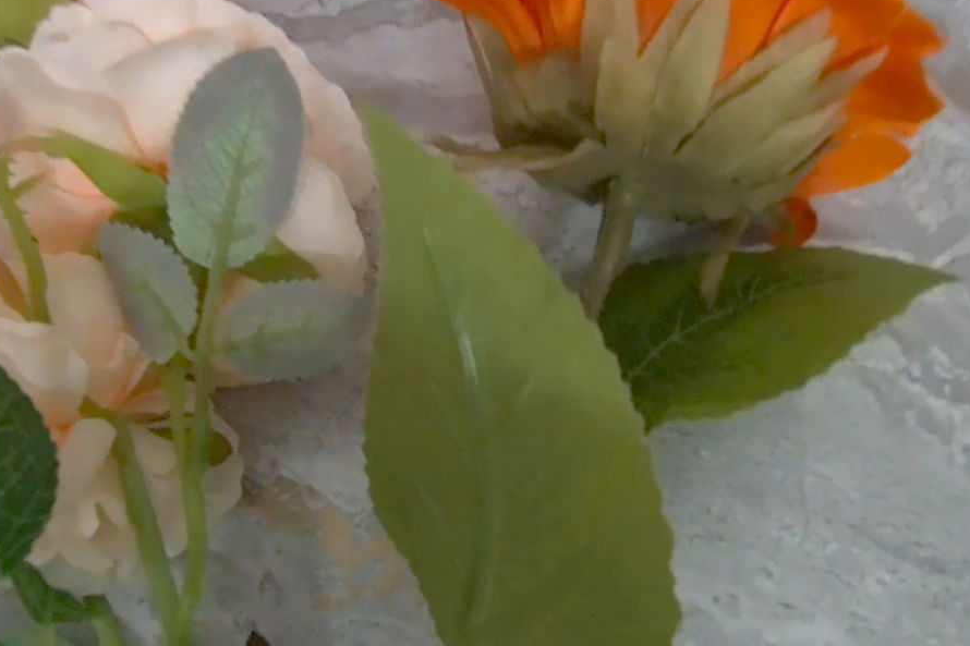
- Teleop here, how wide is the broad leaf near (240,124) so I can set the jaws?
- approx. 2.3 centimeters
